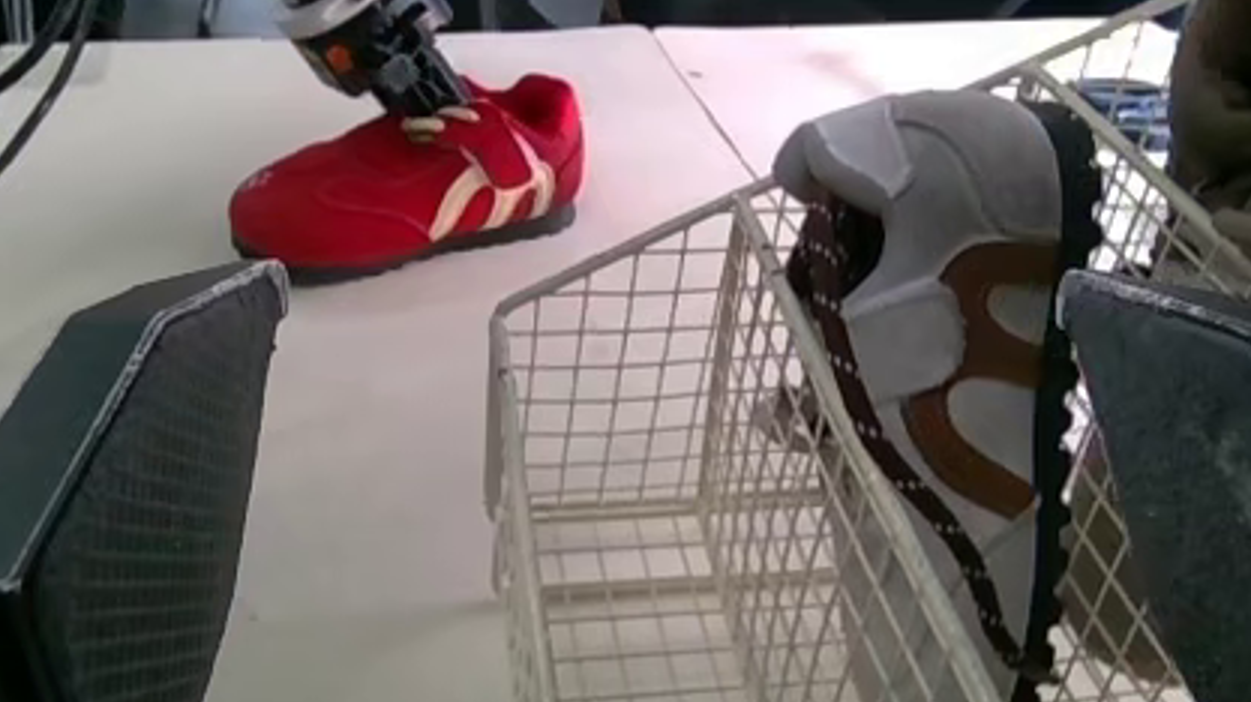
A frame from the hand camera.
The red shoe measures 63 millimeters across.
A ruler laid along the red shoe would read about 161 millimeters.
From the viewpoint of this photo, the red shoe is 521 millimeters away.
